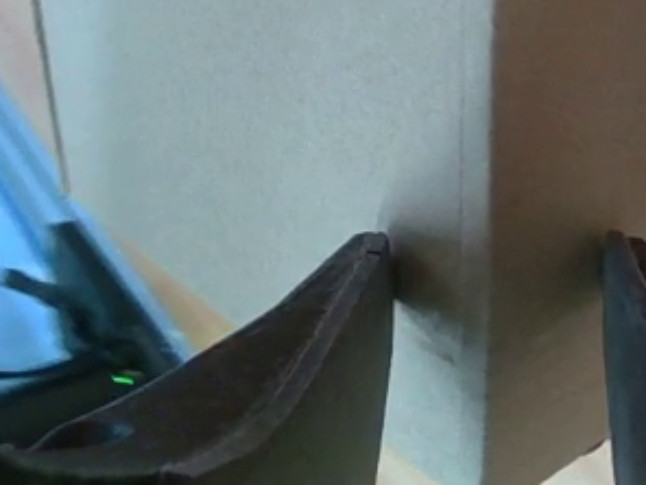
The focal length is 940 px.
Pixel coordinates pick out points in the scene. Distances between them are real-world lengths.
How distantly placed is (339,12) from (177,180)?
84 mm

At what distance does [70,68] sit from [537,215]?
0.555 ft

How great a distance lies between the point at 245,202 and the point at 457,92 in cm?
7.4

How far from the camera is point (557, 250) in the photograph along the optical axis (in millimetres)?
140

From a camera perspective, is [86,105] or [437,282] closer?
[437,282]

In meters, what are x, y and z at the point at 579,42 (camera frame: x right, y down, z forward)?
(0.036, -0.028, 0.128)

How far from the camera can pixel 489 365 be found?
14.0 cm

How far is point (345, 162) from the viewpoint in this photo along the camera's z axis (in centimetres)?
15.8

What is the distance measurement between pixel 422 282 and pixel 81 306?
33.5 centimetres

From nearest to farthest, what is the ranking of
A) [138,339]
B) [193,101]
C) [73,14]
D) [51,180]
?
[193,101], [73,14], [138,339], [51,180]

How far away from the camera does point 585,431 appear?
160mm

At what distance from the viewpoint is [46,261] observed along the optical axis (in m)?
0.491

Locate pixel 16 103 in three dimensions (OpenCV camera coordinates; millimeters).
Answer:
(-149, -70, 495)

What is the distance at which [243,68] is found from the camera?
17.9 centimetres

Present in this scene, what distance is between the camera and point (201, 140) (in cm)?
20.3

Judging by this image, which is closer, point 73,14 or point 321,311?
point 321,311

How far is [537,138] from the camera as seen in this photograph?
13.0 cm

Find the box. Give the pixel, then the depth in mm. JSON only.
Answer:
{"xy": [232, 112], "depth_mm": 188}
